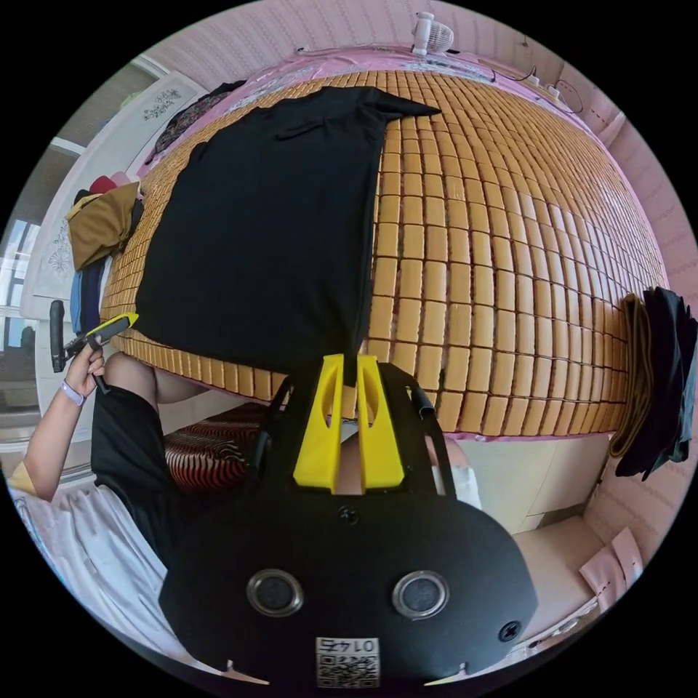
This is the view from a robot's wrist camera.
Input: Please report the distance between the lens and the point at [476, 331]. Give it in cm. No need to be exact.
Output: 16cm or so.
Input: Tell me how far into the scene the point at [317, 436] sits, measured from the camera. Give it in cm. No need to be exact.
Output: The camera is 7cm from the point at [317, 436].
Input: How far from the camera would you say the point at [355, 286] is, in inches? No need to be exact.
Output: About 7in from the camera.
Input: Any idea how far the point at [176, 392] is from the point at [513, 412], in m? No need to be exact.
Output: It's about 0.69m.
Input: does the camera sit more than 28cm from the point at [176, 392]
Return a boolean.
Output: True
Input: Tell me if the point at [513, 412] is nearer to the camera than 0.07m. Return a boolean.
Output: False
